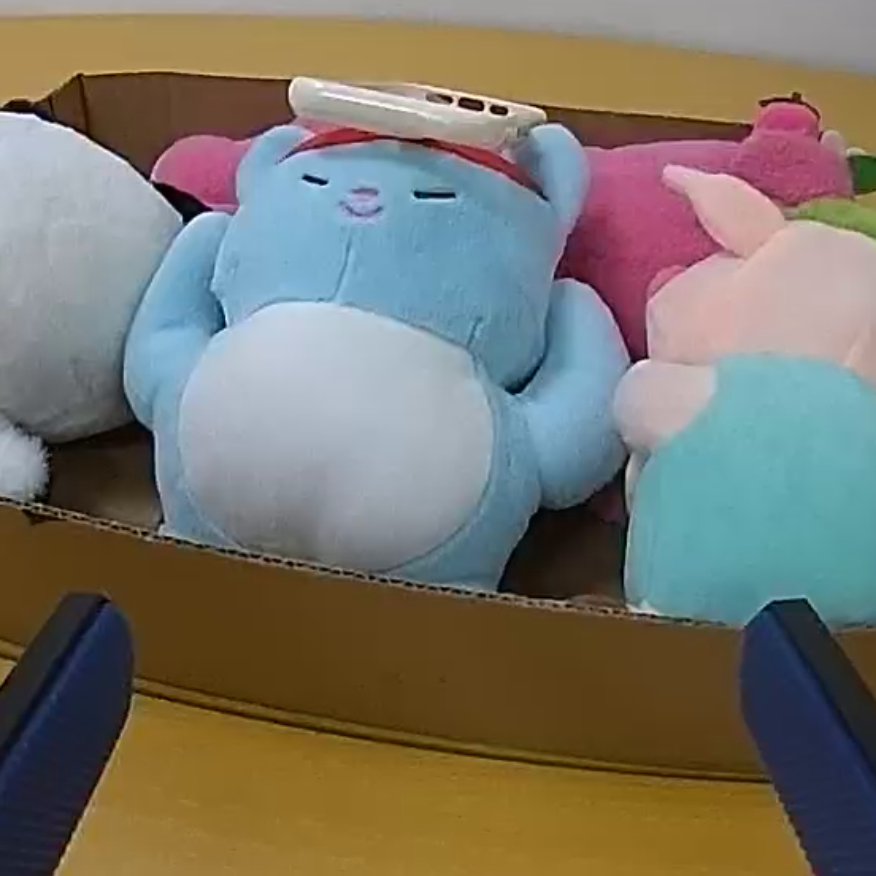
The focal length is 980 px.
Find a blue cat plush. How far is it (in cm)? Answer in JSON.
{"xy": [368, 376], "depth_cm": 28.5}
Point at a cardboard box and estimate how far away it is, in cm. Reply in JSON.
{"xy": [537, 670], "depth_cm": 26.1}
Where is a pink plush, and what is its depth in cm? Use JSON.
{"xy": [633, 234], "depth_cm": 37.3}
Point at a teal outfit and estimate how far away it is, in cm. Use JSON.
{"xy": [802, 484], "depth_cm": 24.9}
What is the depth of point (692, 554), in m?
0.254
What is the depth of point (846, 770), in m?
0.084
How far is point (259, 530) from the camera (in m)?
0.285
